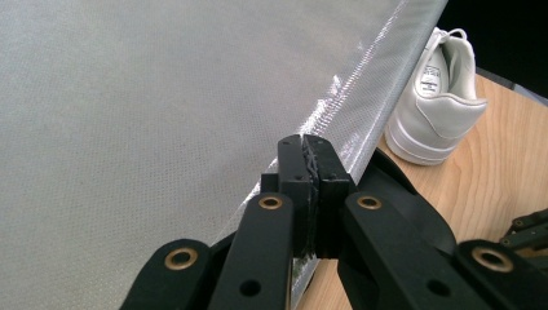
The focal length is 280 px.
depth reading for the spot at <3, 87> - 12.5 cm
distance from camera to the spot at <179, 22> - 15.5 cm
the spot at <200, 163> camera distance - 11.7 cm
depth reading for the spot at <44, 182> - 10.6 cm
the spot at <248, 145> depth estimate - 12.3 cm
